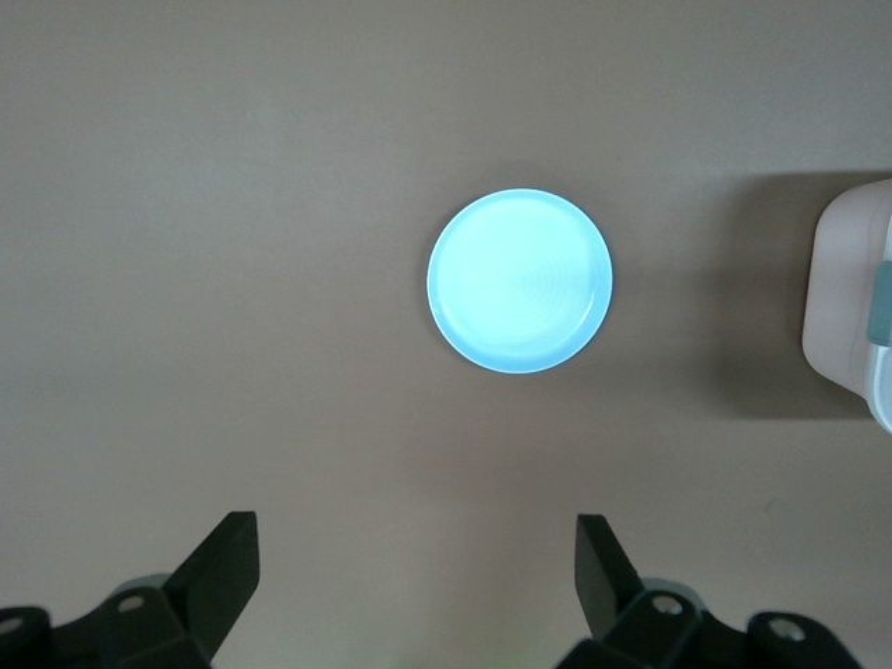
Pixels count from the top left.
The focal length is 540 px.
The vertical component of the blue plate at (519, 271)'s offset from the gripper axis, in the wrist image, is 0.099 meters up.
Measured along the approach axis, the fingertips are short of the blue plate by 0.402 meters.
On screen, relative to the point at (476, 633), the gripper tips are higher.
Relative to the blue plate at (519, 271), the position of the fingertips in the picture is lower.
